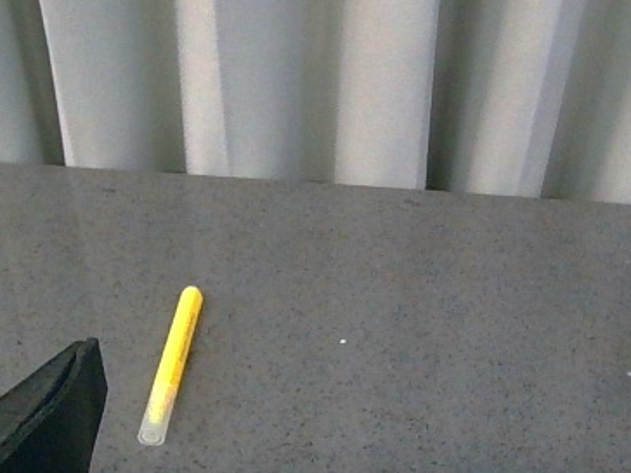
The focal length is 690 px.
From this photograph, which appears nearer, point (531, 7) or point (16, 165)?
point (531, 7)

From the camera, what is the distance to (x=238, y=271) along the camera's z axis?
21.69 inches

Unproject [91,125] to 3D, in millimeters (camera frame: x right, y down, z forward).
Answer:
(-215, -107, 660)

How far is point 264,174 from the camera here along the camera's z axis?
2.255 feet

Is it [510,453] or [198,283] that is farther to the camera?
[198,283]

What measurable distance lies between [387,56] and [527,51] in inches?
4.76

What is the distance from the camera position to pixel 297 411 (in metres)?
0.424

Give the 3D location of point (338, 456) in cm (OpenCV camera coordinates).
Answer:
(1.3, 12.6, 39.7)

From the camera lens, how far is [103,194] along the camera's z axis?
64.8cm

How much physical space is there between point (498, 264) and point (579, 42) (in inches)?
8.40

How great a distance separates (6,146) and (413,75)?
0.404m

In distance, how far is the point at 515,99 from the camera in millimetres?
622

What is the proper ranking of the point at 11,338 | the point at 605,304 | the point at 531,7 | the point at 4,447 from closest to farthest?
1. the point at 4,447
2. the point at 11,338
3. the point at 605,304
4. the point at 531,7

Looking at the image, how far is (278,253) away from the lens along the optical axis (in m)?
0.573

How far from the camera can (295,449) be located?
399 mm

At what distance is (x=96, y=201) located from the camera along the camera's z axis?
24.99 inches

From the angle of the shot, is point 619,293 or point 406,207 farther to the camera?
point 406,207

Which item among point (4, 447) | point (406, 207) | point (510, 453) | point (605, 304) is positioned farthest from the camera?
point (406, 207)

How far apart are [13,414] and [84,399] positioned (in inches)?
0.56

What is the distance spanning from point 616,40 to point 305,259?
13.24 inches

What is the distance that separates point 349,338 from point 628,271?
256 mm

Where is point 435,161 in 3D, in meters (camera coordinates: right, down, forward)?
(0.123, -0.076, 0.706)

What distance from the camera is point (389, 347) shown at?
480 millimetres
